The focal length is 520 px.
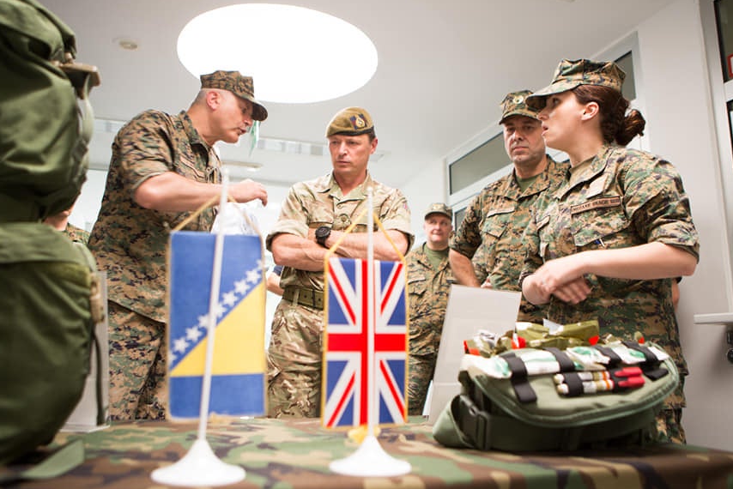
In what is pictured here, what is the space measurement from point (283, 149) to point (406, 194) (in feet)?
6.14

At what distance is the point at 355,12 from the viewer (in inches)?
128

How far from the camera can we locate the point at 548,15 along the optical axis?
3239 millimetres

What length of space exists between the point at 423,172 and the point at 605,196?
16.4 feet

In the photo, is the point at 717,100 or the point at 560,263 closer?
the point at 560,263

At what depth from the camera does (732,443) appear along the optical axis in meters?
2.52

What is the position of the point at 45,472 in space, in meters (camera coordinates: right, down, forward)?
(-0.36, 0.26, 0.59)

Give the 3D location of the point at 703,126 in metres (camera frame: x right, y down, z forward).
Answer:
(1.79, -0.63, 2.79)

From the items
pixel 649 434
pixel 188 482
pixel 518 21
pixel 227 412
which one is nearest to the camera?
pixel 188 482

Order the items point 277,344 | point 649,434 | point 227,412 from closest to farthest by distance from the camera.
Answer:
point 227,412 < point 649,434 < point 277,344

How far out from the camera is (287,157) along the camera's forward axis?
19.4ft

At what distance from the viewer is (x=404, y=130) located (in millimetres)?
5126

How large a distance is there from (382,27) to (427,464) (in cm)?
316

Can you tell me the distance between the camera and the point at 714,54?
2784mm

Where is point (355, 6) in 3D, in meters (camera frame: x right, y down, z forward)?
(-0.07, -1.45, 3.19)

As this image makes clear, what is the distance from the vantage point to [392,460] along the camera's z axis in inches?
27.3

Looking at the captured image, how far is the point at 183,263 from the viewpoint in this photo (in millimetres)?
696

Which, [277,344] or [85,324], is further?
[277,344]

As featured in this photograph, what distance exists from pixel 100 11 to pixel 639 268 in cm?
343

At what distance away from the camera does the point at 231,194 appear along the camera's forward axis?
1.21 m

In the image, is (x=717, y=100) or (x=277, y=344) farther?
(x=717, y=100)

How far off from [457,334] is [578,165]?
805mm

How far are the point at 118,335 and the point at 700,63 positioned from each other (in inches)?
122
